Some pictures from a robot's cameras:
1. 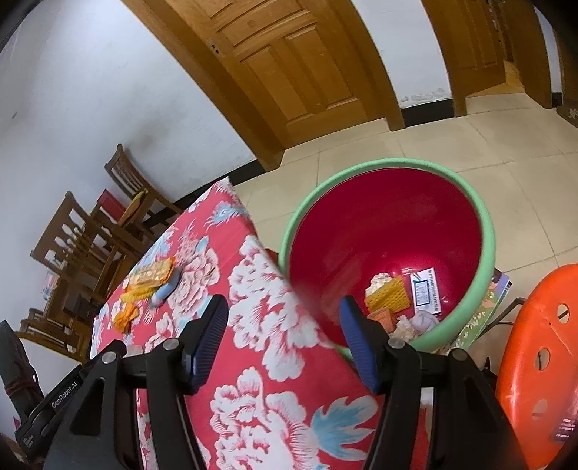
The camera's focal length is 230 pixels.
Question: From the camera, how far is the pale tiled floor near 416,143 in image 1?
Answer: Roughly 100.2 centimeters.

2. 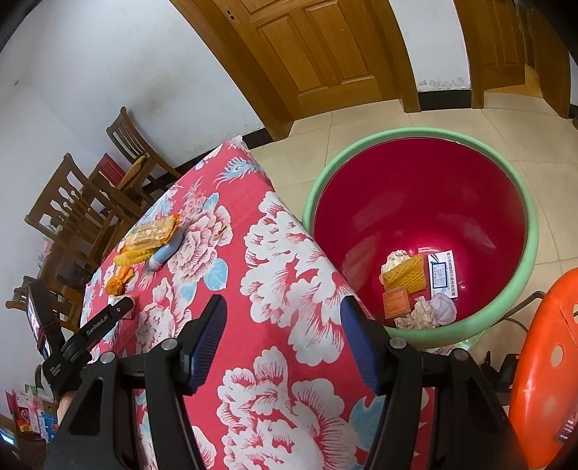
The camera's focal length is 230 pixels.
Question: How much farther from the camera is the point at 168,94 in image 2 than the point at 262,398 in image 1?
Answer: 106.2 centimeters.

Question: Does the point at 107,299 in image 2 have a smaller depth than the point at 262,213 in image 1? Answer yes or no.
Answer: Yes.

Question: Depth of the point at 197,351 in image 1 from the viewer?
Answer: Roughly 7.1 centimeters.

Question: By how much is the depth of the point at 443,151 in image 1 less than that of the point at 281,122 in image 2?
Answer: 53.0 centimeters.

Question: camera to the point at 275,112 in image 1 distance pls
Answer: Roughly 141.4 centimeters.

